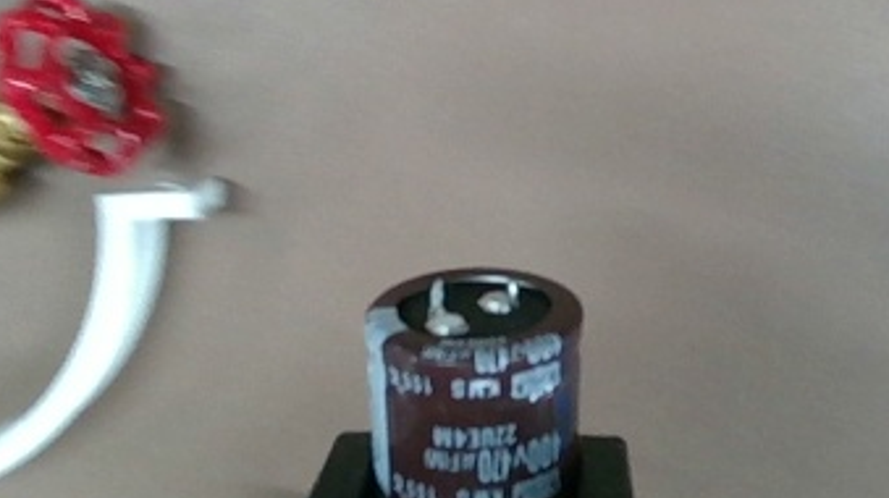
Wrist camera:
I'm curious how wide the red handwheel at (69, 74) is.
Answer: 4.8 centimetres
